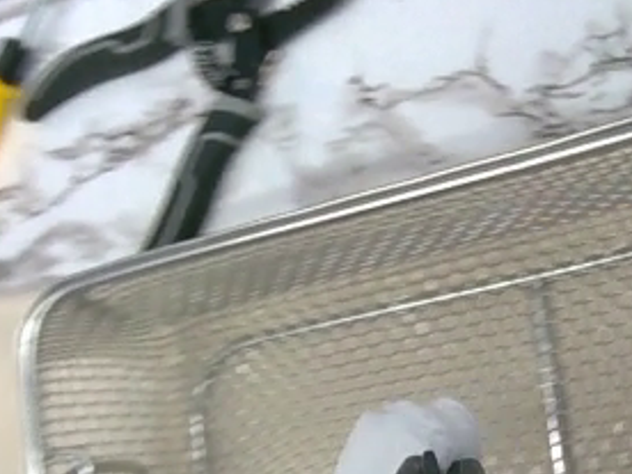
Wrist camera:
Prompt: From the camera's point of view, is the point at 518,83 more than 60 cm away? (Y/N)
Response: N

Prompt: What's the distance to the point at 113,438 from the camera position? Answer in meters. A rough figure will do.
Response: Its depth is about 0.34 m.

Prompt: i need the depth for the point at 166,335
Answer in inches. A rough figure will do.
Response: Roughly 15 in from the viewpoint.

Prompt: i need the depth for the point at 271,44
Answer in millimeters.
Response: 379 mm from the camera.

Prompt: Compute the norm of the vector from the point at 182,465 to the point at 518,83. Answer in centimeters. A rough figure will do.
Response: My estimate is 20 cm.

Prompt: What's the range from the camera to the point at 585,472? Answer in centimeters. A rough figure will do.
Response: The point at 585,472 sits about 28 cm away.

